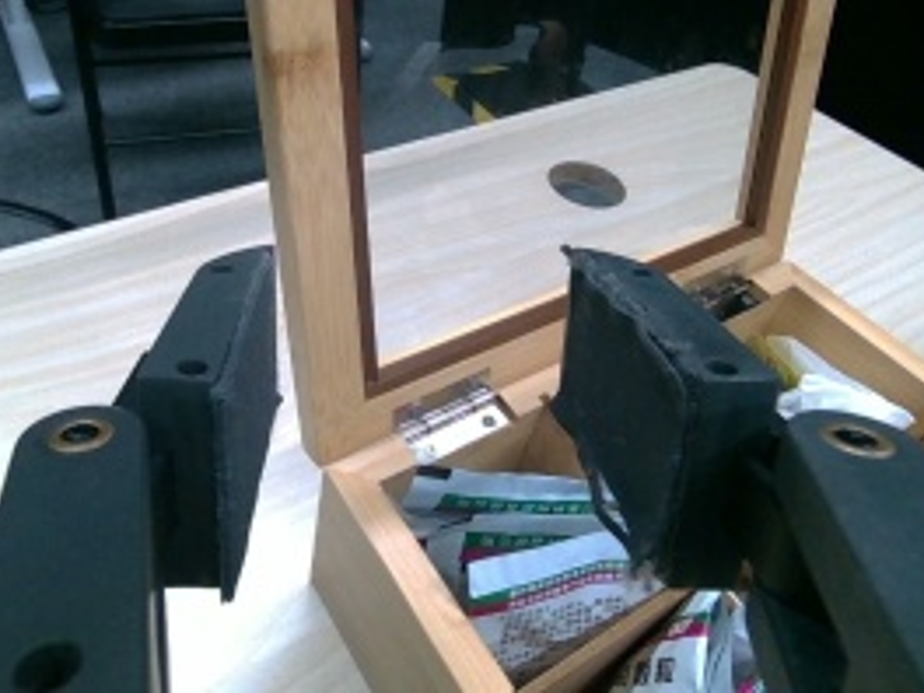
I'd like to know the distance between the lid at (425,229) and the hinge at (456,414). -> 63 mm
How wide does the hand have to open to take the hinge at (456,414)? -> 18 mm
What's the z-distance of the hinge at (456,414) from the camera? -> 247 mm
